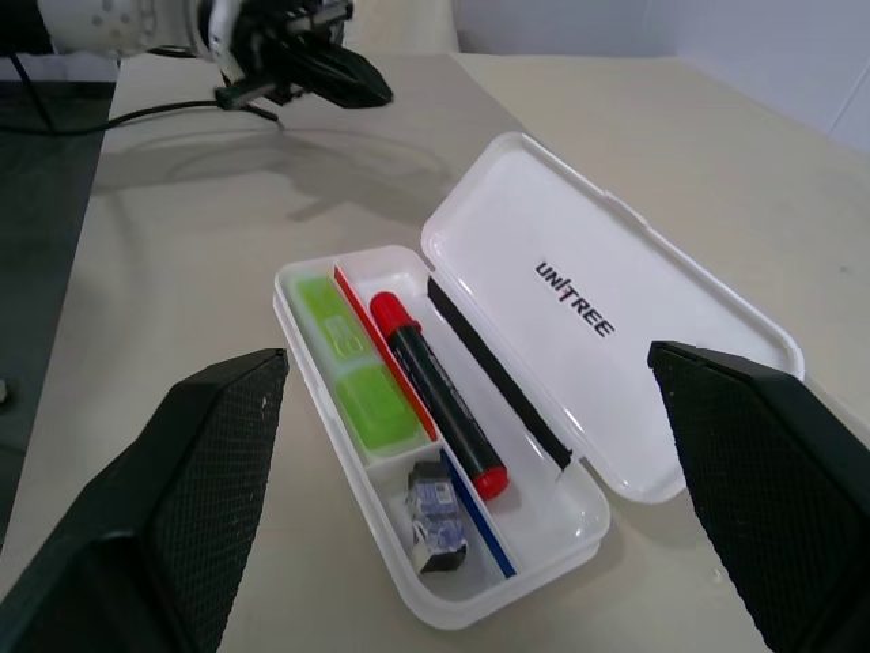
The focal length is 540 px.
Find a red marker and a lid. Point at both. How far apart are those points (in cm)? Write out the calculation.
Red marker: at (481, 463), depth ≈ 22.7 cm
Lid: at (560, 275), depth ≈ 26.2 cm
Gap across the image ≈ 9.3 cm
Depth gap = 26.2 − 22.7 = 3.5 cm
Total distance = √(gap across the image² + depth gap²) = √(9.3² + 3.5²) = 9.9 cm
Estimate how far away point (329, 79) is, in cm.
31.5
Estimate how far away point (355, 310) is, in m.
0.29
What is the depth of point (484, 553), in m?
0.21
